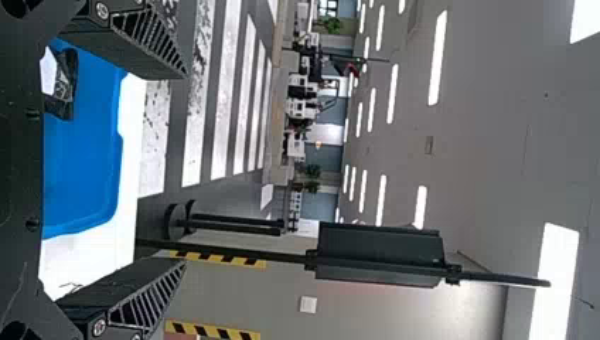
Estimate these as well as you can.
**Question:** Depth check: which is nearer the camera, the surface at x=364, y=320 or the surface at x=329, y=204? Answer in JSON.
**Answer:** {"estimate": "surface at x=364, y=320"}

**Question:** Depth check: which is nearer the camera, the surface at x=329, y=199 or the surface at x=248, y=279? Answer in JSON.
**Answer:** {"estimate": "surface at x=248, y=279"}

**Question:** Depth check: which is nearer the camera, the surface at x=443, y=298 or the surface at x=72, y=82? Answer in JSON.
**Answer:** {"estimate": "surface at x=72, y=82"}

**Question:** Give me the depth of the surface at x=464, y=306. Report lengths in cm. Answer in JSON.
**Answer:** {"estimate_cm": 242}

